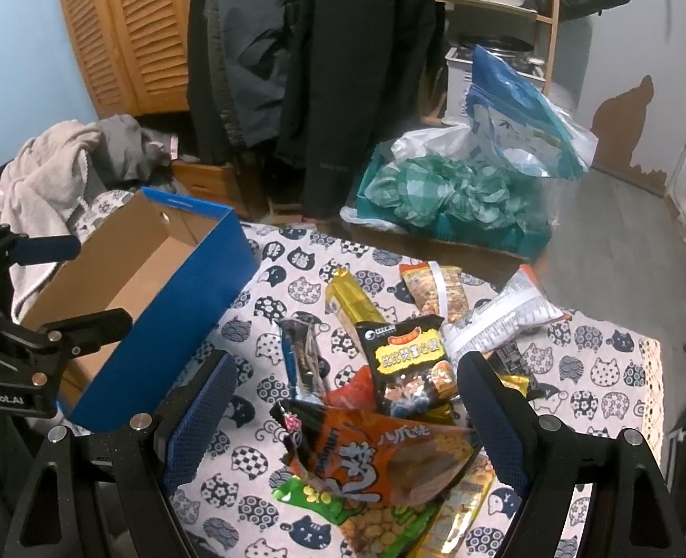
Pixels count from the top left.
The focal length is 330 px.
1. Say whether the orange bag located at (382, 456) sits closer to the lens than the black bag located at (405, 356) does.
yes
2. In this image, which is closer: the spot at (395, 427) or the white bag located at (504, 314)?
the spot at (395, 427)
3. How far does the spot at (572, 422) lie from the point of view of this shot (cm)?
approximately 27.8 cm
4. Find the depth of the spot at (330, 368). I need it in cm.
approximately 36.1 cm
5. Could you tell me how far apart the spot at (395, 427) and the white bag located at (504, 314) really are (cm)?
approximately 14.6 cm
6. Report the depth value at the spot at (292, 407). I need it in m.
approximately 0.220 m
